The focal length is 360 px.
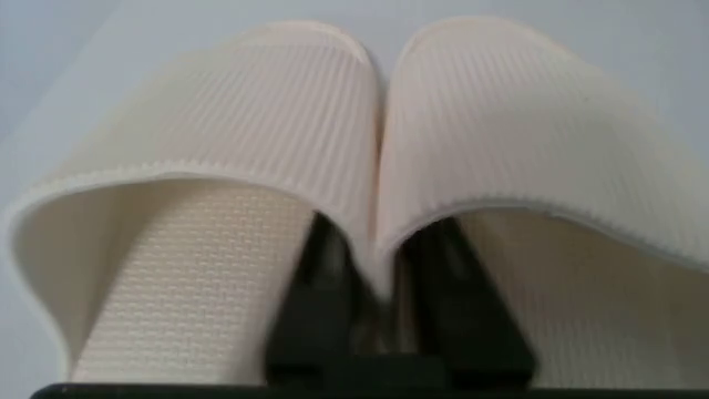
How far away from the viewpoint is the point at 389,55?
0.727ft

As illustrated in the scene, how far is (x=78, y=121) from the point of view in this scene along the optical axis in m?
0.356

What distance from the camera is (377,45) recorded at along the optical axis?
0.717 ft
